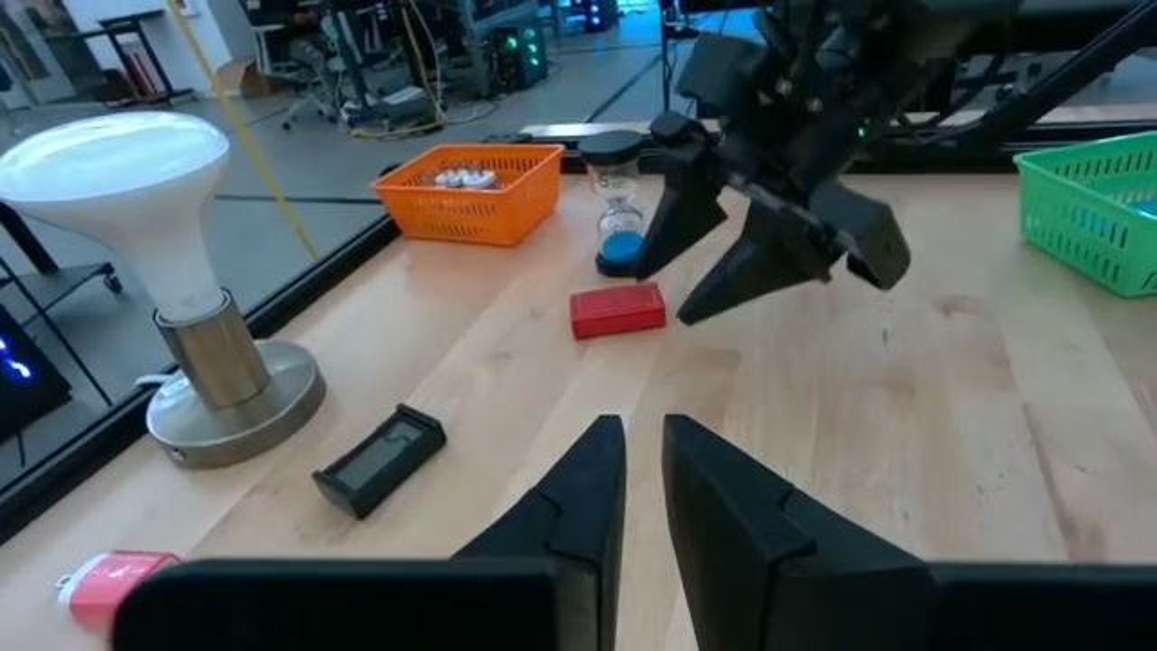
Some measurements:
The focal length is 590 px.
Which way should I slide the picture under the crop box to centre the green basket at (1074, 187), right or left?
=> Left.
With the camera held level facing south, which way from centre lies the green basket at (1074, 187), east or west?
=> West.
